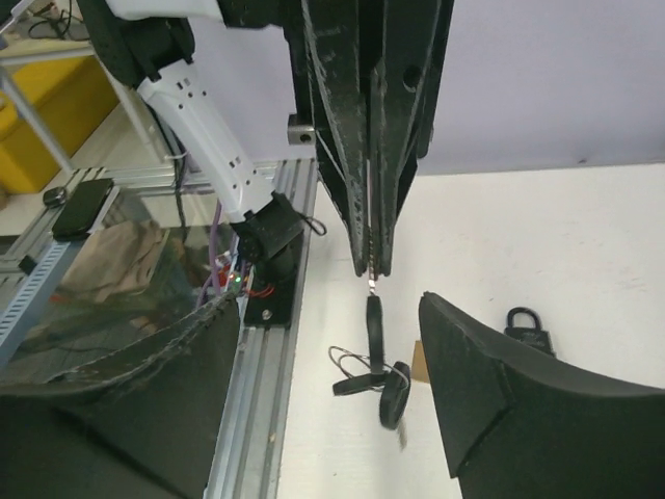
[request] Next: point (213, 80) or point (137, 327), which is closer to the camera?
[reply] point (213, 80)
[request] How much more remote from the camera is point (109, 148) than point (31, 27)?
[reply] 71.8 inches
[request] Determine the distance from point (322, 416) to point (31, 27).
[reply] 30.8 inches
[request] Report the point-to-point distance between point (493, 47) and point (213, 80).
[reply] 19.4 inches
